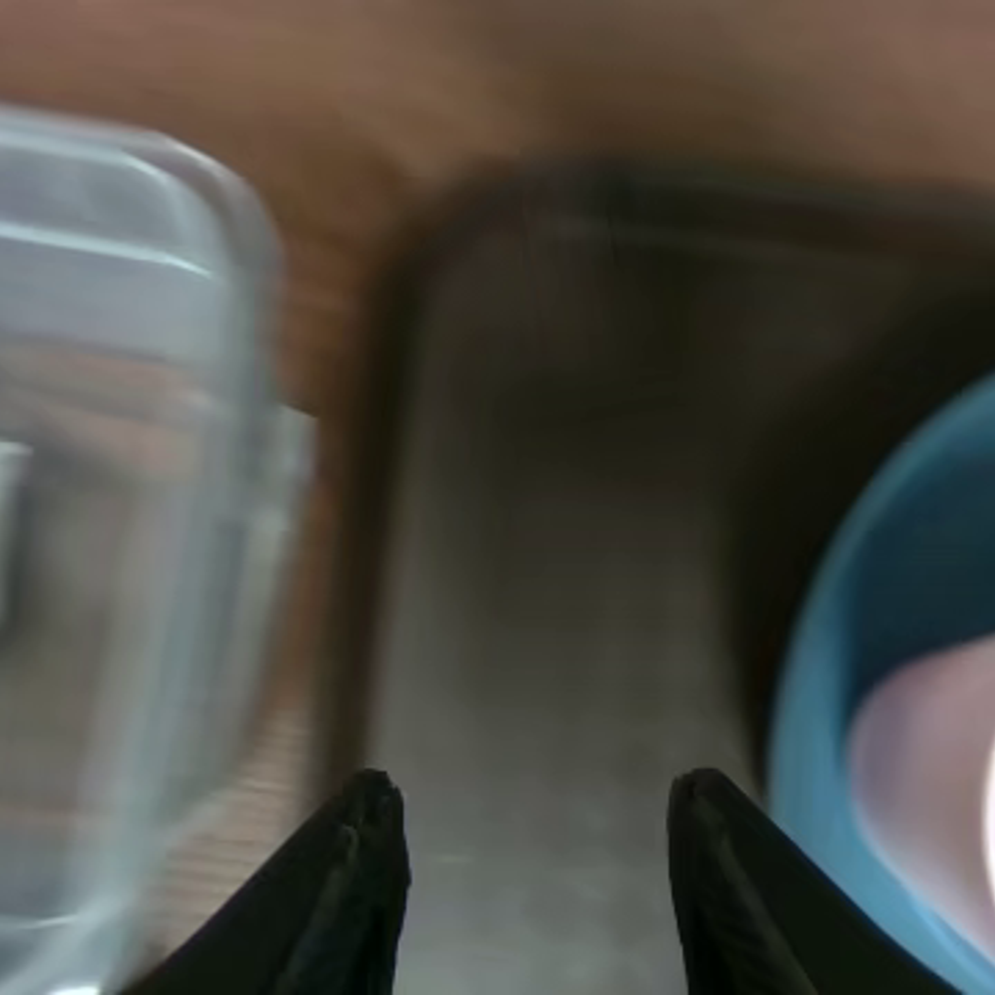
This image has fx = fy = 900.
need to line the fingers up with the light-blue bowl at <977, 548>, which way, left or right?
Right
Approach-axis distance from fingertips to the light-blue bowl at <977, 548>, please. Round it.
13 centimeters
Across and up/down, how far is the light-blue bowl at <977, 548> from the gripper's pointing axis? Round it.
Right by 12 centimeters and down by 4 centimeters
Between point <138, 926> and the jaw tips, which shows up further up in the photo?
The jaw tips
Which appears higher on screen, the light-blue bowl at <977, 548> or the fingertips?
The light-blue bowl at <977, 548>
